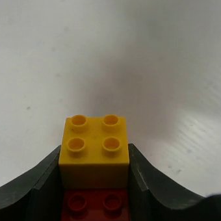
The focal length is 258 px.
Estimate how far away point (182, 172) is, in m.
0.186
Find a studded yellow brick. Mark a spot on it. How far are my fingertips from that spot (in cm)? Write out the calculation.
Where the fingertips would meet: pixel (97, 149), depth ≈ 14.9 cm
Studded yellow brick: pixel (93, 147), depth ≈ 12.6 cm
Ahead = object depth - fingertip depth = 12.6 - 14.9 = -2.3 cm
Right of the fingertips ≈ -0.1 cm
Down from the fingertips ≈ -0.4 cm
Straight-line distance = √(ahead² + right² + down²) = √((-2.3)² + (-0.1)² + (-0.4)²) = 2.3 cm
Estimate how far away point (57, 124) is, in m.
0.220
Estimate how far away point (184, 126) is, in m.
0.171
